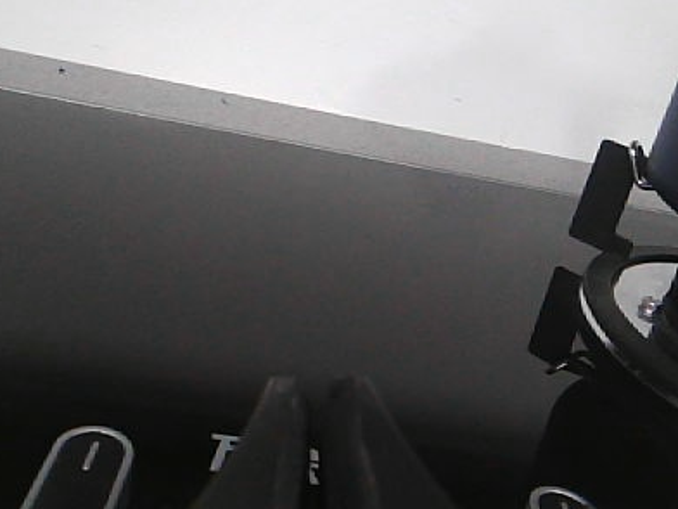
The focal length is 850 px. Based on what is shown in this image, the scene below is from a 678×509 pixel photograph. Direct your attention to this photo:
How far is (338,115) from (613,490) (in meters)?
0.356

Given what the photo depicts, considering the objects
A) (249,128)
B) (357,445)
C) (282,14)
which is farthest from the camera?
(282,14)

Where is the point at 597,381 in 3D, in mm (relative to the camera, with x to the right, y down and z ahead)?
(96, 47, 323)

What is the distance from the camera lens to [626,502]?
26.4 centimetres

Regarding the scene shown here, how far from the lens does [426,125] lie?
23.00 inches

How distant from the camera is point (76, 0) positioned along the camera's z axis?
0.523 m

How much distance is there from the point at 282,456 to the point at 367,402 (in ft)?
0.056

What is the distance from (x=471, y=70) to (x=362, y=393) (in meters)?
0.489

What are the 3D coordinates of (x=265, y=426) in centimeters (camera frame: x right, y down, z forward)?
(-0.8, 1.9, 9.7)

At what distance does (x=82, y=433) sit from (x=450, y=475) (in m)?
0.122

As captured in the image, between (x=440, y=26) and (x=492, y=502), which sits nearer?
(x=492, y=502)

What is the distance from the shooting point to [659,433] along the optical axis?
0.988 ft

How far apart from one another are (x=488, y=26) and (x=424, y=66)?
0.160ft

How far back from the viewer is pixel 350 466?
3.57 inches

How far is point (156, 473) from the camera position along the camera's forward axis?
0.228m

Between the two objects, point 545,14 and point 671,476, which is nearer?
point 671,476

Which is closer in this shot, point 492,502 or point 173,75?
point 492,502

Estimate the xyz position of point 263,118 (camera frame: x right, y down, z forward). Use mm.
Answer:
(-47, -85, 525)

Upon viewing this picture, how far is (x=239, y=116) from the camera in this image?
0.518 metres

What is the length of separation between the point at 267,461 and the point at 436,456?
17.9 cm

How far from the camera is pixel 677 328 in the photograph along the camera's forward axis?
340mm

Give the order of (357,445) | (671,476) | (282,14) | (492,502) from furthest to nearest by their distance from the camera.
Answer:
(282,14) → (671,476) → (492,502) → (357,445)

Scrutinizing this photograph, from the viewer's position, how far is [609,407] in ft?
1.013
